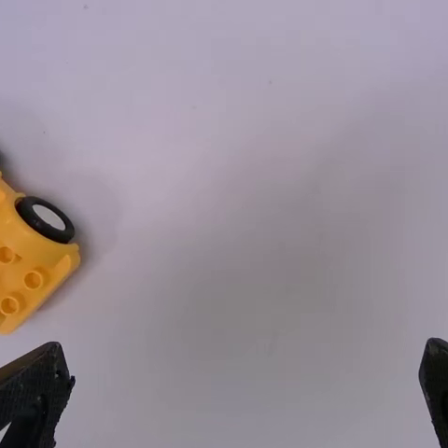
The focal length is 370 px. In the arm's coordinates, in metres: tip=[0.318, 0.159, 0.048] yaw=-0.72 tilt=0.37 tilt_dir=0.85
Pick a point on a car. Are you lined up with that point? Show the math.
Car: pixel (9, 249)
Going straight down, the gripper lands at: (245, 284)
Gap right in the picture ≈ -0.101 m
Gap up in the picture ≈ 0.021 m
Picture right, in the arm's axes = (cos(yaw), sin(yaw)) = (cos(-0.72), sin(-0.72)) = (0.752, -0.659)
Picture up, in the arm's axes = (-sin(yaw), cos(yaw)) = (0.659, 0.752)
Move = gap right × picture right + gap up × picture up = -0.101 × (0.752, -0.659) + 0.021 × (0.659, 0.752) = (-0.062, 0.082) m
New position = tip + move = (0.318, 0.159) + (-0.062, 0.082) = (0.256, 0.241) m
Length of the move = √((-0.062)² + 0.082²) = 0.103 m
Lined up (within 0.02 m)? 0.103 ≥ 0.02, so no
